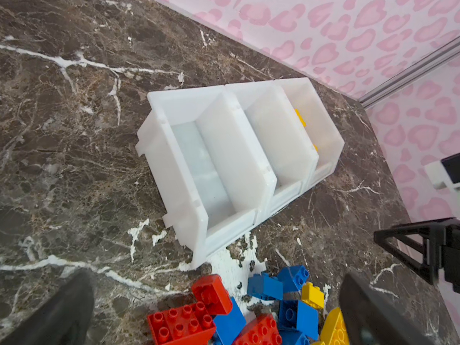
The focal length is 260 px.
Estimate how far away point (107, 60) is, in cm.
36.6
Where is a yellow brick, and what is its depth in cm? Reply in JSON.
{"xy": [311, 296], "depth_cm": 37.4}
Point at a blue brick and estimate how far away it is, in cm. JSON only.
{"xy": [229, 324], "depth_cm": 29.0}
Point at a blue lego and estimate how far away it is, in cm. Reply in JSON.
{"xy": [263, 287], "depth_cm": 31.7}
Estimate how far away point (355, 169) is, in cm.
63.7
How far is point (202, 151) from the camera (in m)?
0.382
